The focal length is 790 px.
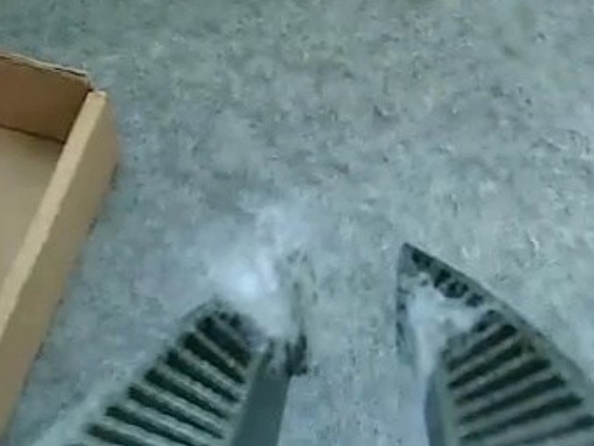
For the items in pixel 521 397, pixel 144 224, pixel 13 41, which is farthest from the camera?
pixel 13 41

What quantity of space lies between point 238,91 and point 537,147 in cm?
11.3

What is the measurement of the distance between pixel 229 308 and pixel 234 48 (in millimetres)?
201

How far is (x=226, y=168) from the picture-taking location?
10.94 inches

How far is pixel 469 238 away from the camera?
0.27 metres

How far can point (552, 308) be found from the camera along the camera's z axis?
10.32 inches

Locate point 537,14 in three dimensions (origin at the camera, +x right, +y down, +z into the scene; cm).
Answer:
(9.9, -8.6, 31.7)

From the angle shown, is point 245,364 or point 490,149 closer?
point 245,364

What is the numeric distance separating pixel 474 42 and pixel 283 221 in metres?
0.11

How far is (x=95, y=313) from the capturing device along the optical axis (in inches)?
9.99

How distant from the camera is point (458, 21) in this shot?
0.31m

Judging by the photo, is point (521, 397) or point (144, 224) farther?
point (144, 224)

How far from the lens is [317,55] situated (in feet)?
0.99

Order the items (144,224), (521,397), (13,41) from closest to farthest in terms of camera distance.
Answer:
(521,397), (144,224), (13,41)

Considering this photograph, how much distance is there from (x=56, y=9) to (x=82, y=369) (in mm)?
141

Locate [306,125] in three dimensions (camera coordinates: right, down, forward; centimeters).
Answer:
(0.3, -3.6, 28.7)

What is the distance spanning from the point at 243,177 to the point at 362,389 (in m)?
0.08

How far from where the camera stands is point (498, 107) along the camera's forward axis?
296 millimetres

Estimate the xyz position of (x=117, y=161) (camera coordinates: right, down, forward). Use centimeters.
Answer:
(-6.2, -2.1, 27.5)

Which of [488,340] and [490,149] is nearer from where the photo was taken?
[488,340]

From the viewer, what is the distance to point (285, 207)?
0.27 m

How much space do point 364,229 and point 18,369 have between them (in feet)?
0.38

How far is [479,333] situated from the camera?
0.342 feet
